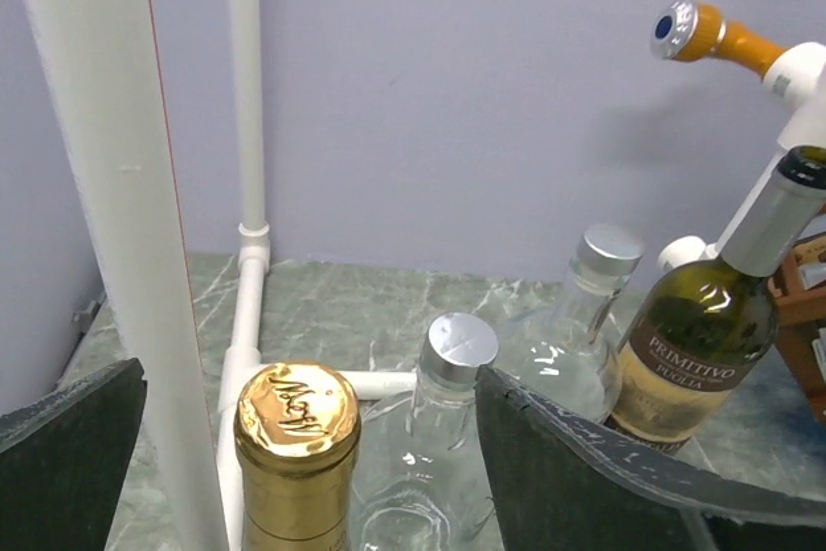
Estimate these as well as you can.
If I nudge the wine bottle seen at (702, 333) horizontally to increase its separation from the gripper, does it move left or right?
Right

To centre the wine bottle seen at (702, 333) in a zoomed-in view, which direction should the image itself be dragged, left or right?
Left

